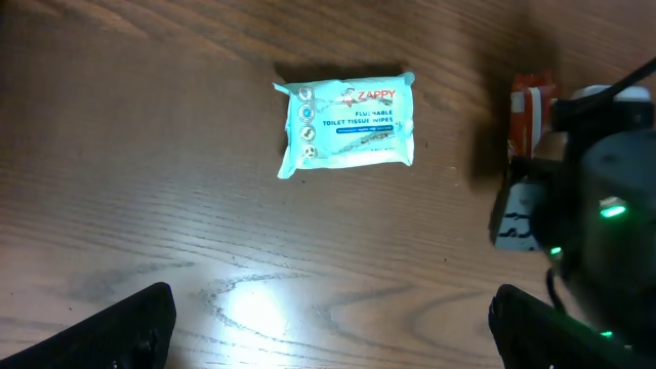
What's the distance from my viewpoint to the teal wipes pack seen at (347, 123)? About 0.274 metres from the camera.
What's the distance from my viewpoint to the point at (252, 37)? About 0.276 metres from the camera.
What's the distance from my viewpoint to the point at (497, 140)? About 0.343 metres from the camera.
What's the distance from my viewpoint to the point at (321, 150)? About 0.274 metres from the camera.
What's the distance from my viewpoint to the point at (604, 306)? About 0.173 metres from the camera.
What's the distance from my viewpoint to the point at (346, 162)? About 0.282 metres from the camera.
